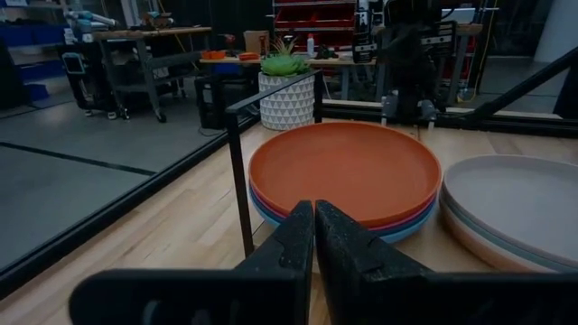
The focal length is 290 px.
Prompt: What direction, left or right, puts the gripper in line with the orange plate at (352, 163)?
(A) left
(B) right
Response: (B) right

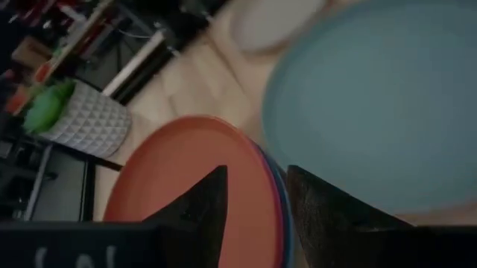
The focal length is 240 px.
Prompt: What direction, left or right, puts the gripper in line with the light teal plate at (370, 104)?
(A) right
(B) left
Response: (A) right

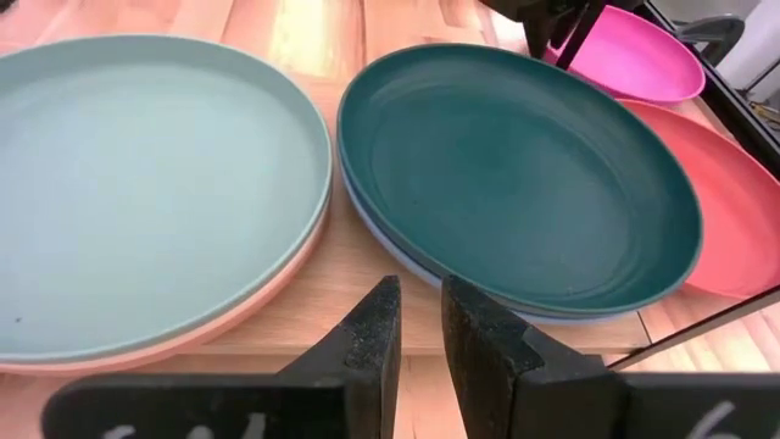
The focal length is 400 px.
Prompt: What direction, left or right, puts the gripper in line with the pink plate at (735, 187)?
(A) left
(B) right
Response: (B) right

